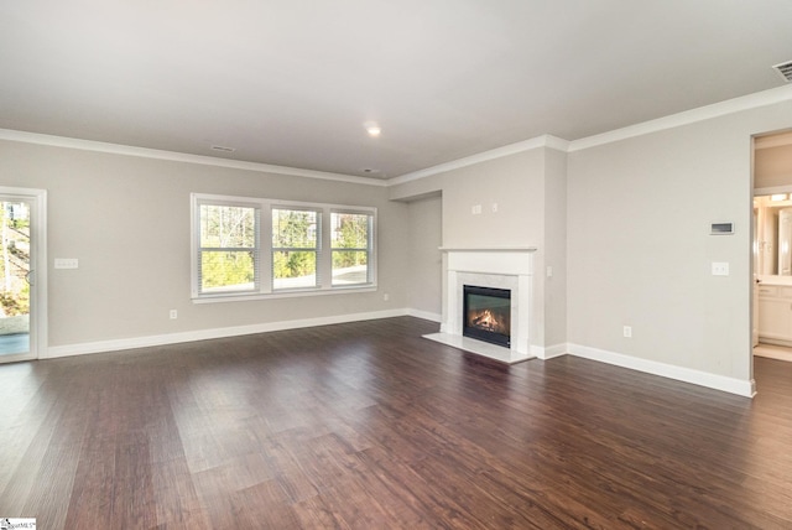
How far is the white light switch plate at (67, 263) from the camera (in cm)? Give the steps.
Endpoints: (53, 263), (78, 264)
Physical size ≈ 32.0 cm
Apparent size = √((78 - 53)² + (264 - 263)²) = 25 px
Focal length ≈ 370 px
Depth = focal length × physical size / apparent size = 370 × 32.0 / 25 = 473.6 cm
